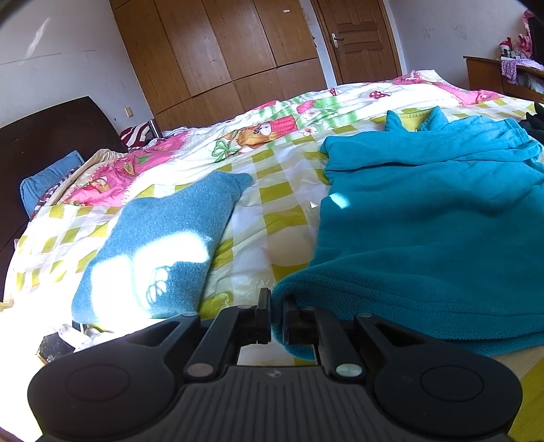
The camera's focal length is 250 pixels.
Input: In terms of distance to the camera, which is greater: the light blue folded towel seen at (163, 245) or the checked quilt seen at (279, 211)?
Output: The checked quilt
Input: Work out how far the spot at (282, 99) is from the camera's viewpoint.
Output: Approx. 210.3 cm
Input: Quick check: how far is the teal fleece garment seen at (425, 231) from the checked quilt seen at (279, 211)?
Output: Approx. 20.5 cm
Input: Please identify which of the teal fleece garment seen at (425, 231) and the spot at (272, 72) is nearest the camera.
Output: The teal fleece garment seen at (425, 231)
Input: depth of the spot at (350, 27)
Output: Approx. 204.5 cm
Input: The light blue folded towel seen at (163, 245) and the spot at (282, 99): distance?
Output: Approx. 221.5 cm
